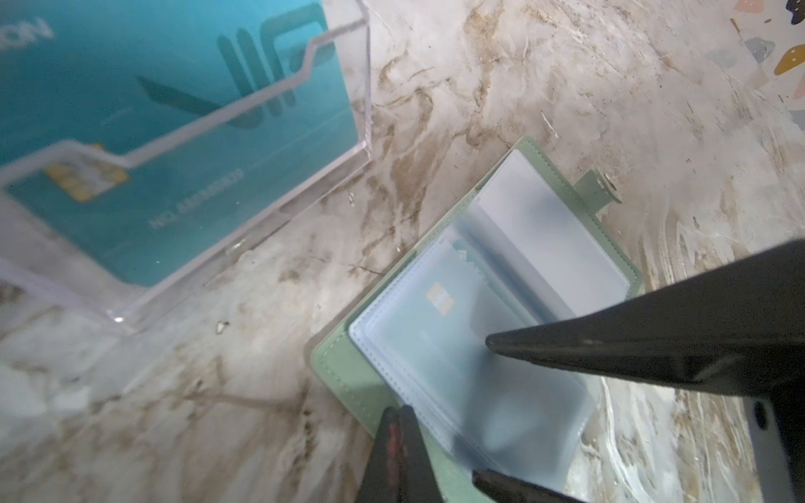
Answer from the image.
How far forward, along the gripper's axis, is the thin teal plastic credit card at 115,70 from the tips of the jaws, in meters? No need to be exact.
0.01 m
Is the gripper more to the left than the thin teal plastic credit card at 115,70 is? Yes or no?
No
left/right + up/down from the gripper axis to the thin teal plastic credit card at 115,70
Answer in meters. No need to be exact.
Left: 0.06 m, then up: 0.10 m
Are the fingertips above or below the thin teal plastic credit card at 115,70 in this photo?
Below
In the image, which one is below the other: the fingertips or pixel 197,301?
The fingertips
